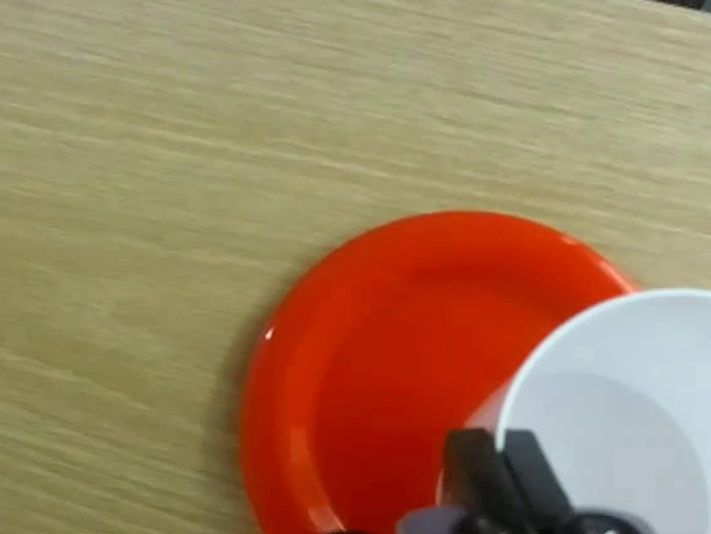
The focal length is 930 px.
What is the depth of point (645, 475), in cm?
20.7
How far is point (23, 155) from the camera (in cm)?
30.7
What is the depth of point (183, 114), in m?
0.304
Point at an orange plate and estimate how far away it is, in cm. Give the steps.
Pixel: (407, 327)
Opposite edges: (254, 511), (525, 219)
Apparent span = √((525 − 254)² + (511 − 219)²) = 398 px
Real span ≈ 12.2 cm
Distance from the camera = focal length × real span / apparent span = 930 × 12.2 / 398 = 28.5 cm
